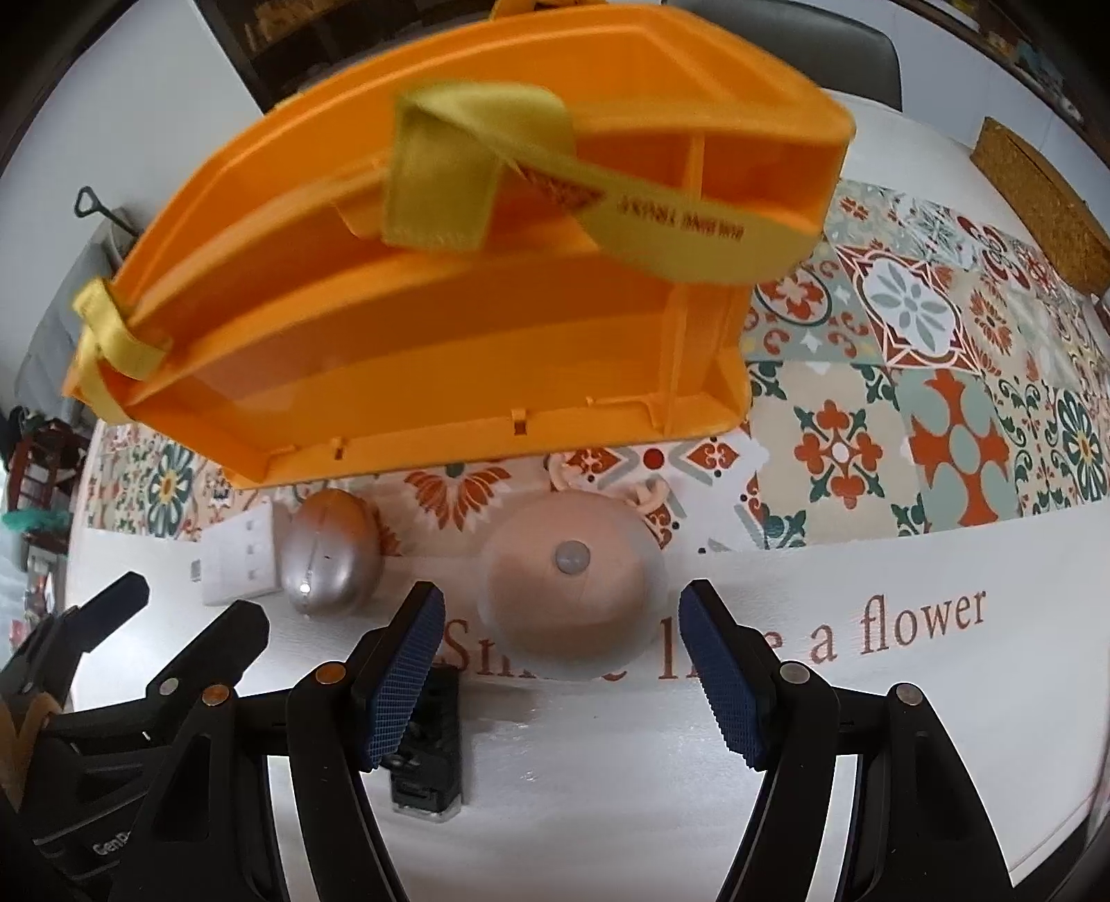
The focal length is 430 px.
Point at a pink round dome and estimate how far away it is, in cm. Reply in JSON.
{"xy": [571, 590], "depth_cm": 14.0}
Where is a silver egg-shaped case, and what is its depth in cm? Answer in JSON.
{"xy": [333, 563], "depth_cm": 16.5}
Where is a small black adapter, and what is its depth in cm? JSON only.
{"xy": [431, 749], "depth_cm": 14.1}
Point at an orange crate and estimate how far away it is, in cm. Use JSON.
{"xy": [444, 333], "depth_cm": 12.6}
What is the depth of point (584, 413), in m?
0.179
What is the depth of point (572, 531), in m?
0.148
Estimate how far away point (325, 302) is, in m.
0.089
